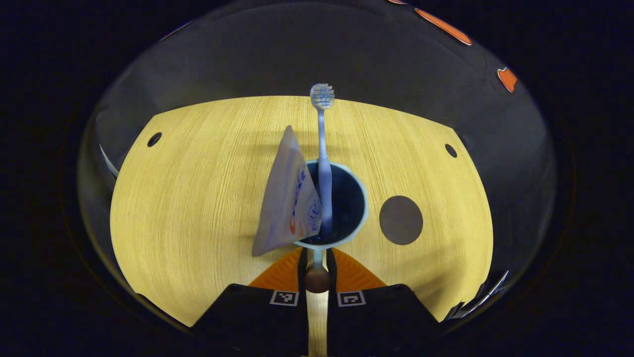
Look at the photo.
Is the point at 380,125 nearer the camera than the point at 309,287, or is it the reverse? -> the point at 309,287
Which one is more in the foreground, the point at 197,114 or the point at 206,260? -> the point at 206,260
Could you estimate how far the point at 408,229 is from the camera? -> ~28.5 centimetres
